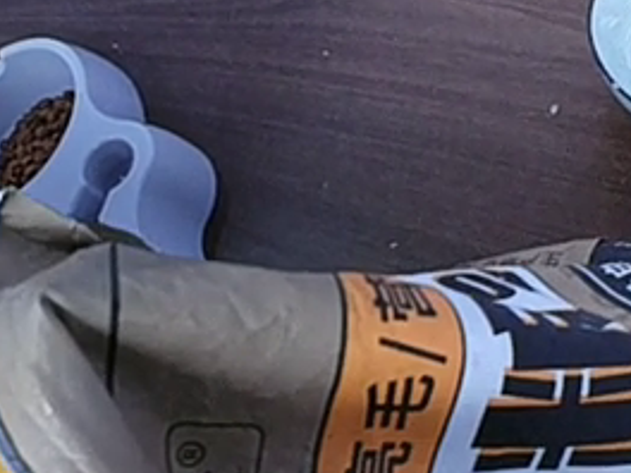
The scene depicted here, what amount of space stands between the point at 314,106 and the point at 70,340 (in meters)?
0.384

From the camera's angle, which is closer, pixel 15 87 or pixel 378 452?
pixel 378 452

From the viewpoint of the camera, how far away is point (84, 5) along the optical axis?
23.14 inches

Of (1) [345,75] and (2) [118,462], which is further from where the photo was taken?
(1) [345,75]

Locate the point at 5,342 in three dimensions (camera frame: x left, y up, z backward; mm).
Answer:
(39, -14, -97)

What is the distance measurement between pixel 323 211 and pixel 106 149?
0.423ft

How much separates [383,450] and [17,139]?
0.459 meters

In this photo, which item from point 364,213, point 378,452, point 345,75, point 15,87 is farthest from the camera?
point 15,87

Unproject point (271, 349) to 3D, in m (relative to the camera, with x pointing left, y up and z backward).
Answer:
(0.007, -0.017, -0.123)

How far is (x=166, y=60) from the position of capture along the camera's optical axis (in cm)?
53.2

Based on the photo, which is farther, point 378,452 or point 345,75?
point 345,75

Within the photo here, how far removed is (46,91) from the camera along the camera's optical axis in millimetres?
533

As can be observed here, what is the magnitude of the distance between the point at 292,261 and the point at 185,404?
32.4 centimetres

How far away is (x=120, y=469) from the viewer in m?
0.090

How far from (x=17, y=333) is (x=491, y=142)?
0.357 meters

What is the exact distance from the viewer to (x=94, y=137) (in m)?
0.453

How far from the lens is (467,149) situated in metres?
0.428

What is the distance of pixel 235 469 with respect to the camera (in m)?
0.118

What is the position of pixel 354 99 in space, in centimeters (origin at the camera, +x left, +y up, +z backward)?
(-2.3, 7.9, -46.6)

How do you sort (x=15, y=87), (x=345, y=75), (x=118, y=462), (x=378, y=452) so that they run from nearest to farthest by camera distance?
1. (x=118, y=462)
2. (x=378, y=452)
3. (x=345, y=75)
4. (x=15, y=87)

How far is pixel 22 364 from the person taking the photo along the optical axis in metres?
0.095

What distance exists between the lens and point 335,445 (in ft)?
0.422

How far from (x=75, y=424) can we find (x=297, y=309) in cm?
4.6
